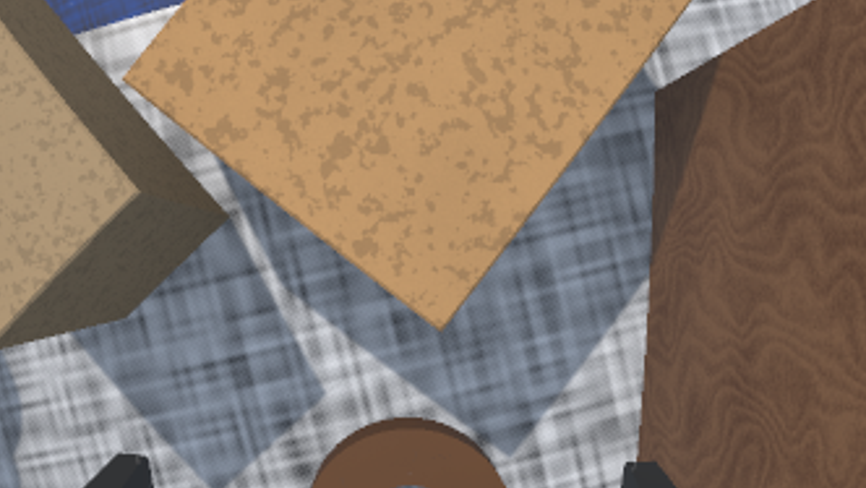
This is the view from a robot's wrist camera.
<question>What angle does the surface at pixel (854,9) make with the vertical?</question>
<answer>0 degrees</answer>
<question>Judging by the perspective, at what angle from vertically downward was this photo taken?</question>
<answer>4 degrees</answer>
